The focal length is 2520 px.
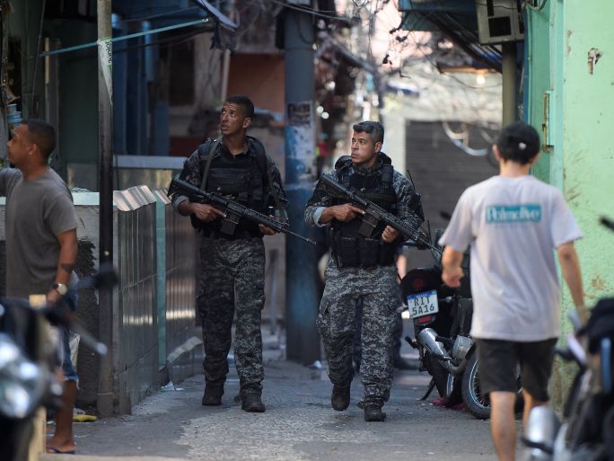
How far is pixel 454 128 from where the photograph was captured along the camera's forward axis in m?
69.2

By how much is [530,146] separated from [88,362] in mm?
4761

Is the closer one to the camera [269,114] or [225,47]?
[225,47]

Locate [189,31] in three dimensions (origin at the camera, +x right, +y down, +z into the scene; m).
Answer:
(-1.43, -2.43, 30.83)

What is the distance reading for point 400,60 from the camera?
28137mm

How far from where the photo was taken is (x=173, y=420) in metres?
16.1

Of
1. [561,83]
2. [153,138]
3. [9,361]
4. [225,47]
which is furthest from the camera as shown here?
[153,138]

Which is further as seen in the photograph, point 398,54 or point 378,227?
point 398,54

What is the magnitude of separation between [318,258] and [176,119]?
1596 cm

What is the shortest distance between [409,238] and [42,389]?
7783 mm

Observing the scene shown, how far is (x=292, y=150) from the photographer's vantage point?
2549 cm

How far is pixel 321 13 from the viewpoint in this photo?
2441 cm

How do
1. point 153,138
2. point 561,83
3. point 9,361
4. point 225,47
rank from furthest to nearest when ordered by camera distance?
1. point 153,138
2. point 225,47
3. point 561,83
4. point 9,361

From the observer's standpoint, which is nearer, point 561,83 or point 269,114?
point 561,83

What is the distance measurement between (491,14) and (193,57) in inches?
771

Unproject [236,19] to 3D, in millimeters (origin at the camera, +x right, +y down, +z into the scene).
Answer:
(-881, -2639, 31535)

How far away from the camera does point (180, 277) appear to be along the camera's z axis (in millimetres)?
21395

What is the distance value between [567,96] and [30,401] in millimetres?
6805

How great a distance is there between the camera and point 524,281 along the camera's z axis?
11.6 m

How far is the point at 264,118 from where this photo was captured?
4003cm

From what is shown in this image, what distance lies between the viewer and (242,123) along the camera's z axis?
56.0 feet

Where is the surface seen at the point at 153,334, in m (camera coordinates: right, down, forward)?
(-1.12, 0.76, 18.43)

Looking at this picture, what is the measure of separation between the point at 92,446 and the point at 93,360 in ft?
5.28
